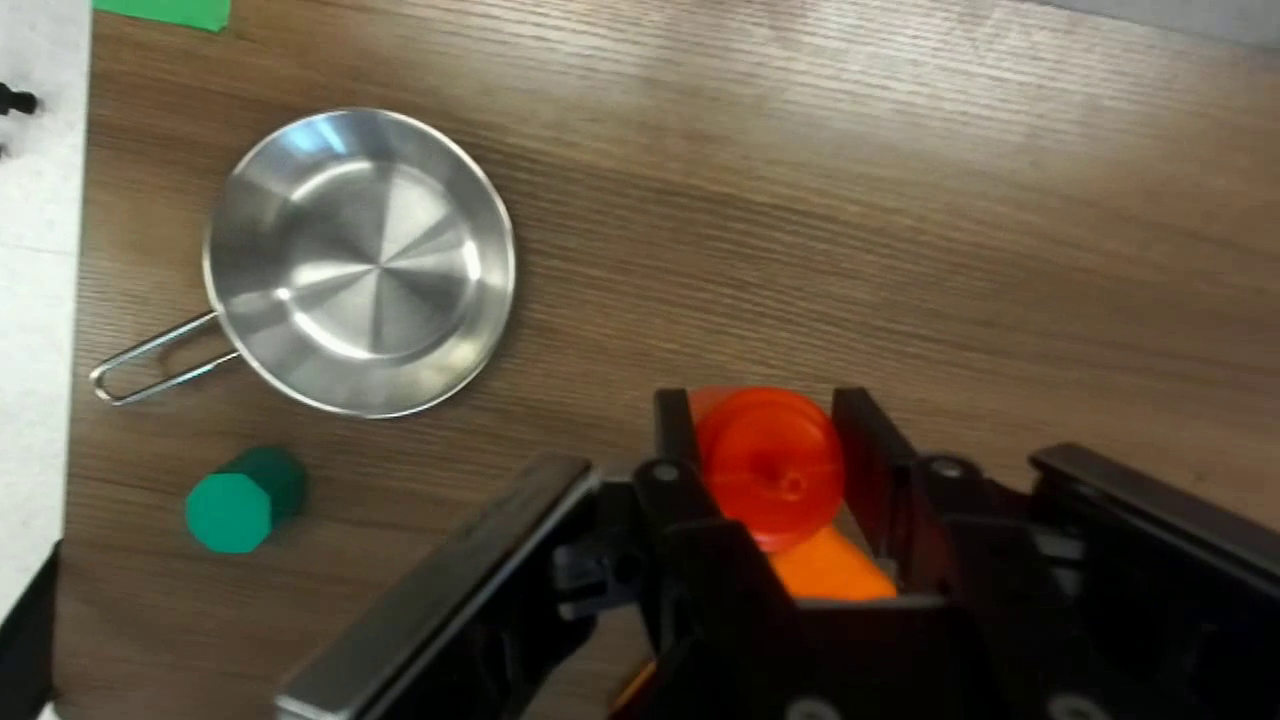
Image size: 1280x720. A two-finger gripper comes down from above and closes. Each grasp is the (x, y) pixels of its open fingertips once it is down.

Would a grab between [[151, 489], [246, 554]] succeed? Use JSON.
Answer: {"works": false, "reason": "slips"}

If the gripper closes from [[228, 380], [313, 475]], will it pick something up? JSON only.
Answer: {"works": false, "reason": "slips"}

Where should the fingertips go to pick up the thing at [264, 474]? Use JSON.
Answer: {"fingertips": [[218, 443], [301, 535]]}

